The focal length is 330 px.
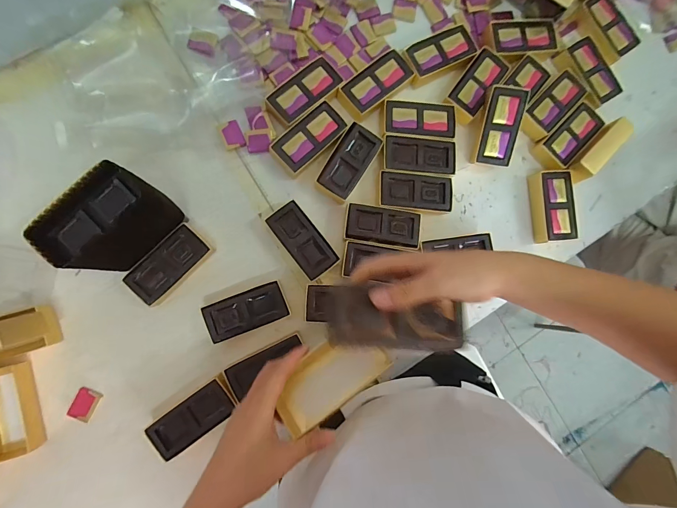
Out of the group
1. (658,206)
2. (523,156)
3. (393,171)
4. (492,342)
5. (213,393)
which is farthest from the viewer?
(492,342)

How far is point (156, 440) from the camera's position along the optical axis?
44.3 cm

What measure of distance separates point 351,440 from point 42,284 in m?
0.468

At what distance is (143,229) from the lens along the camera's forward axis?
1.409ft

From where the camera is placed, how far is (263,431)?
10.83 inches

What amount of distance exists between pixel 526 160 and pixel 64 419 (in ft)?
2.647

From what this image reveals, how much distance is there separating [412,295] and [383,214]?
0.850ft

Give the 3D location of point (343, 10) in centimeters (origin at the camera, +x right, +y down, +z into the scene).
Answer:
(0.8, -39.8, 53.7)

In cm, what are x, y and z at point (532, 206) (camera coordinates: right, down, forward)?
(32.3, -8.0, 54.8)

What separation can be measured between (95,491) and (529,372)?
1.380 metres

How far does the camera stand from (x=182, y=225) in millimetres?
457

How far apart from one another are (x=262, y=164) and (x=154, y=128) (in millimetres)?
165

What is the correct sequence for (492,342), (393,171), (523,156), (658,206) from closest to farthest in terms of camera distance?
(393,171) < (523,156) < (658,206) < (492,342)

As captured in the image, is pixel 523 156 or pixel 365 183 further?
pixel 523 156

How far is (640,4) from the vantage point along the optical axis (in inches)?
24.08

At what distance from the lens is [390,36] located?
1.796 ft

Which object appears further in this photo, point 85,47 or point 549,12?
point 549,12

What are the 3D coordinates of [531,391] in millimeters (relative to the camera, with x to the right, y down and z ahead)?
(755, 536, 1287)

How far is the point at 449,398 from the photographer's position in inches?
12.64

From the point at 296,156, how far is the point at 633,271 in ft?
2.627

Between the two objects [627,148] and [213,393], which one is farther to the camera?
[627,148]

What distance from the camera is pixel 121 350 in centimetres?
46.3

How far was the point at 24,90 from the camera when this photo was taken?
1.531 ft
